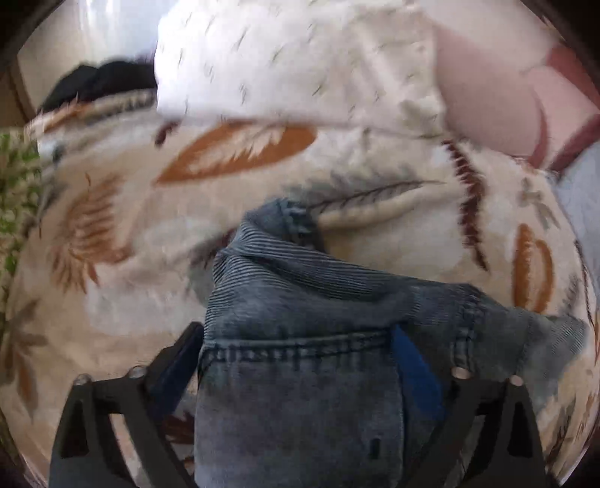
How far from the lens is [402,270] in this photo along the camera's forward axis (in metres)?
0.147

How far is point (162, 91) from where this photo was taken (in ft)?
0.624

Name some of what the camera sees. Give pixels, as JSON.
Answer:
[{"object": "green patterned cloth", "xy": [15, 195]}]

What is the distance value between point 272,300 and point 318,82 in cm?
21.7

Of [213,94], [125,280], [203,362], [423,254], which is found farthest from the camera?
[213,94]

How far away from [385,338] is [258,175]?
0.157m

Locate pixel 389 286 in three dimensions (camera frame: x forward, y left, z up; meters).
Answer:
(0.105, -0.046, -0.014)

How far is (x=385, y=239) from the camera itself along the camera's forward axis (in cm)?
15.6

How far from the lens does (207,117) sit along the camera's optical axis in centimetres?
21.4

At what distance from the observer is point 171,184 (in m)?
0.175

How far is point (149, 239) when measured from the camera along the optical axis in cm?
14.7

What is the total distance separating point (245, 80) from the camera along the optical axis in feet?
0.584

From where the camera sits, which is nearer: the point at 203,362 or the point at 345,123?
the point at 203,362

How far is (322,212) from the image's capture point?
15.6cm

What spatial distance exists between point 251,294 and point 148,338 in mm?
84

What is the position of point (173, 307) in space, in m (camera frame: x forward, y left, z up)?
(0.128, 0.077, -0.031)

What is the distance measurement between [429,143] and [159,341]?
34.4 cm
